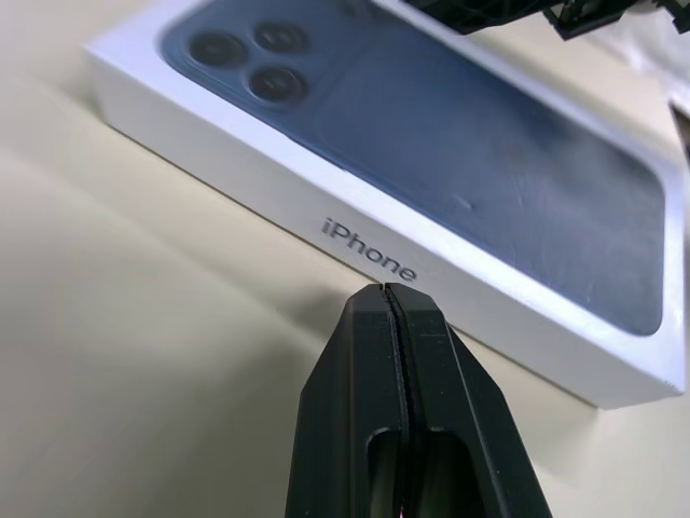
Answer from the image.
Please determine whether the spot at pixel (666, 387) is closer to the camera than the spot at pixel (411, 451). (Y/N)

N

Along the viewing direction, how far away is the spot at pixel (505, 310)?

10.0 cm

depth from camera for the spot at pixel (442, 26)

15.0 cm

Of the two, the spot at pixel (209, 393) and the spot at pixel (415, 489), which one is farther back?

the spot at pixel (209, 393)

What's the distance to the spot at pixel (146, 242) from the camera position?

10.0 cm

